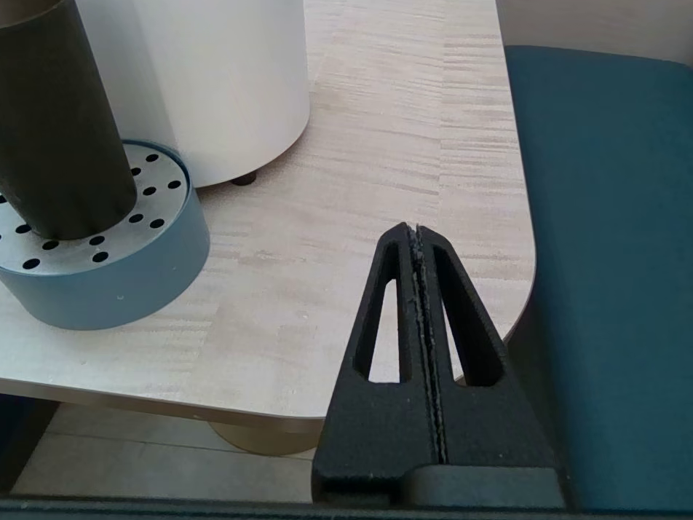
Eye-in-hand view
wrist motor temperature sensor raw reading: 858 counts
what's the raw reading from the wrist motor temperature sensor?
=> the wrist motor temperature sensor reads 858 counts.
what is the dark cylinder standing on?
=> a round base with a perforated top
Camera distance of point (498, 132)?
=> The camera is 39.5 cm from point (498, 132).
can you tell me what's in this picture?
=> a black gripper is held over a pale wood-look table with a dark cylinder on a blue-rimmed base with holes, a big white rounded object behind it, and a teal cushioned seat to the right.
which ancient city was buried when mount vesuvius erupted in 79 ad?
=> pompeii
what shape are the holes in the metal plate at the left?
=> round
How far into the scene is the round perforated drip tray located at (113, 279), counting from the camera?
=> I'd say 25.1 cm.
